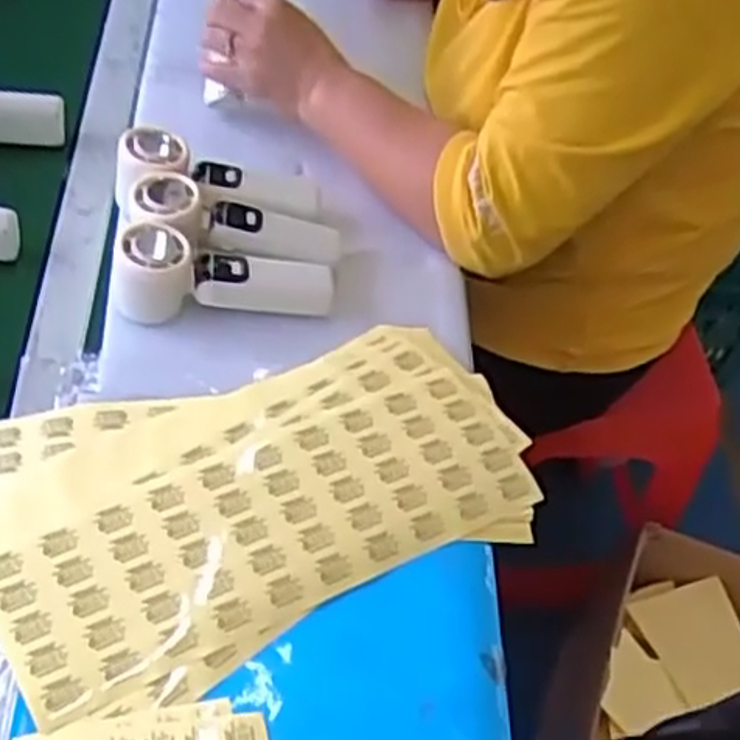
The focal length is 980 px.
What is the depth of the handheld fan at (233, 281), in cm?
73.4
